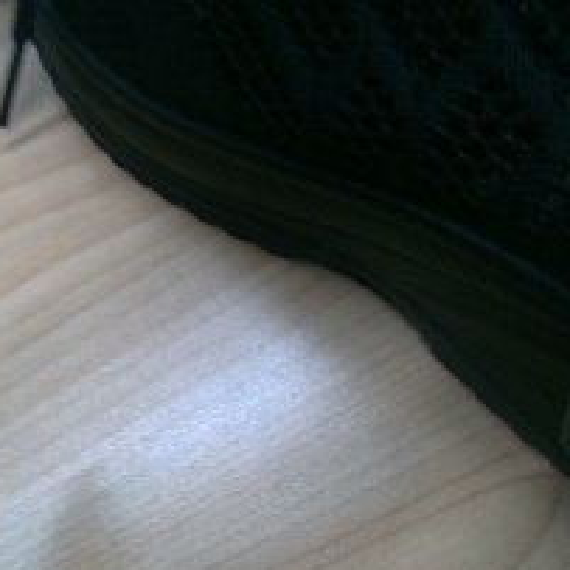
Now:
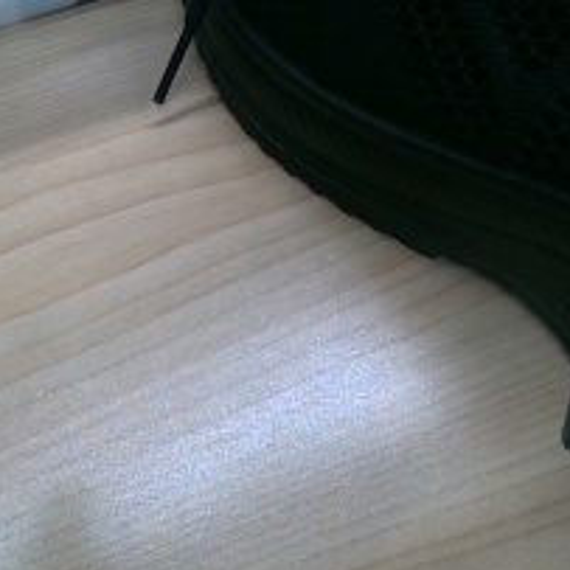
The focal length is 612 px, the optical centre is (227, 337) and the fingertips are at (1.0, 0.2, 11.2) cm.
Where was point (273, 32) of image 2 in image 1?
[96, 44]
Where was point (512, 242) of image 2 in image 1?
[349, 240]
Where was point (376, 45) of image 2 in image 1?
[184, 53]
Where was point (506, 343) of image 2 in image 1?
[366, 339]
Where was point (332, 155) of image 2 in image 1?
[173, 166]
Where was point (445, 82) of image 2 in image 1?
[248, 86]
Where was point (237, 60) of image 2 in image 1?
[72, 74]
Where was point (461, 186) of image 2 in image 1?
[290, 189]
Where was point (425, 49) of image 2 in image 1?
[226, 53]
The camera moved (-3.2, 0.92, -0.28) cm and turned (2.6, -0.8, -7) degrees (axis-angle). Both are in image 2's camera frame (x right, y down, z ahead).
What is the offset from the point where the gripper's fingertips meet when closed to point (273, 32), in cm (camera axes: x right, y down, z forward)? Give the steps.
Match in image 1: (96, 44)
Lens distortion: small
Without the rotation = (96, 44) rotated by (-2.6, 0.8, 7) degrees = (142, 65)
Shift in x = 142 − 273 = -131 px
Pixels from centre = 142 − 227 = -85 px
Depth = (focal length × move right − pixels from centre × move ahead) / shift = (612 × (-3.2) − (-85) × (-0.28)) / (-131) = (-1958.4 − 23.8) / (-131) = -1982.2 / (-131) = 15.1 cm
Right of the camera = (x − centre x) × depth / focal length = (273 − 227) × 15.1 / 612 = 1.1 cm
Down from the camera = (y − centre y) × depth / focal length = (32 − 337) × 15.1 / 612 = -7.5 cm
Offset = (right, down, depth) − fingertips = (1.1, -7.5, 15.1) − (1.0, 0.2, 11.2) = (0.1, -7.7, 3.9) cm
Between the fingers? no
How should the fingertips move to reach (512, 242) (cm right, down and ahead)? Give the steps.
Match in image 1: (349, 240)
Lens distortion: small
Without the rotation = (349, 240) rotated by (-2.6, 0.8, 7) degrees = (366, 284)
Shift in x = 366 − 512 = -146 px
Pixels from centre = 366 − 227 = 139 px
Depth = (focal length × move right − pixels from centre × move ahead) / shift = (612 × (-3.2) − 139 × (-0.28)) / (-146) = (-1958.4 − (-38.92)) / (-146) = -1919.48 / (-146) = 13.1 cm
Right of the camera = (x − centre x) × depth / focal length = (512 − 227) × 13.1 / 612 = 6.1 cm
Down from the camera = (y − centre y) × depth / focal length = (242 − 337) × 13.1 / 612 = -2.0 cm
Offset = (right, down, depth) − fingertips = (6.1, -2.0, 13.1) − (1.0, 0.2, 11.2) = (5.1, -2.2, 1.9) cm
Between the fingers? no
